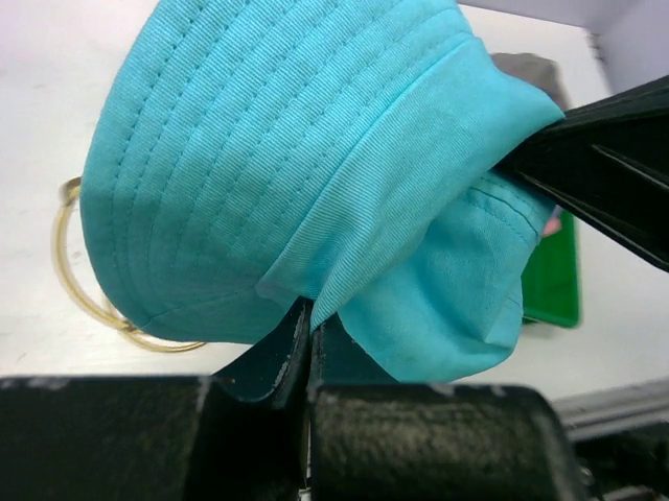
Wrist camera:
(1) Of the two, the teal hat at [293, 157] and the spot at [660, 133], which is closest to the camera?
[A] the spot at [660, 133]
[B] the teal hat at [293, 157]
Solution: B
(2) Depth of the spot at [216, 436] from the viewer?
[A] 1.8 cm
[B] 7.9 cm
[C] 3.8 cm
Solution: C
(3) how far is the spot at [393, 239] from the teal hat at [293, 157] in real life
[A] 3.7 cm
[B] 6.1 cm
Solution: A
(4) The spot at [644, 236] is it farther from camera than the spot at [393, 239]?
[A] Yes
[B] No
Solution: A
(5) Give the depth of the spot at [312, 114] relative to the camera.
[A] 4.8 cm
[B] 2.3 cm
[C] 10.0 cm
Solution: C
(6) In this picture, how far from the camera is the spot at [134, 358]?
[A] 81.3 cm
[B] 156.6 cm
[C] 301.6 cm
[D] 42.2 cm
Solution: D
